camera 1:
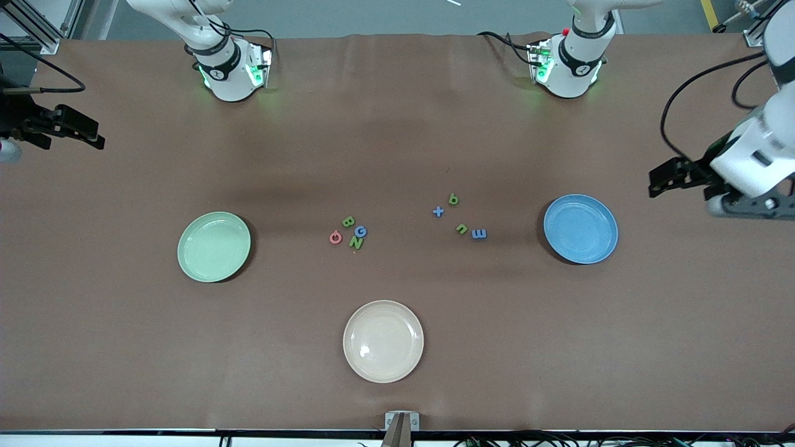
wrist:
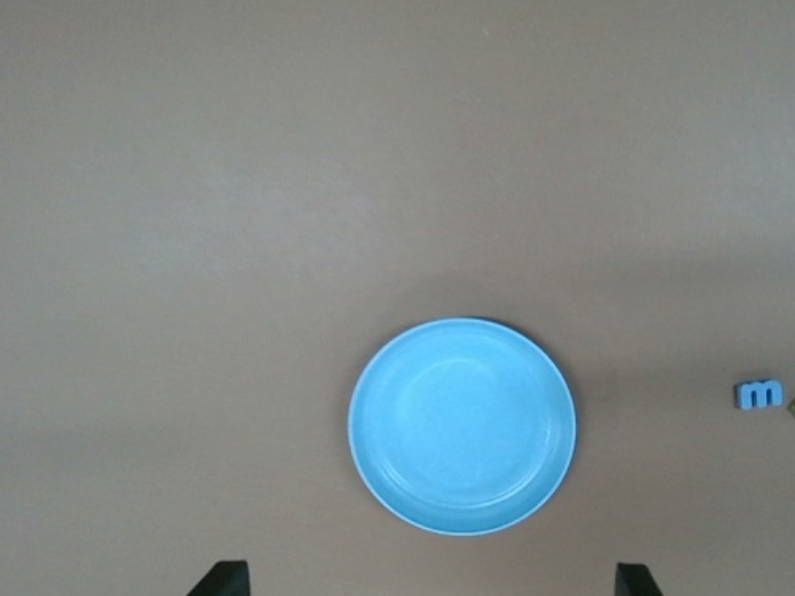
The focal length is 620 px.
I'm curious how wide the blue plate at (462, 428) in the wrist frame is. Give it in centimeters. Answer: 20.2cm
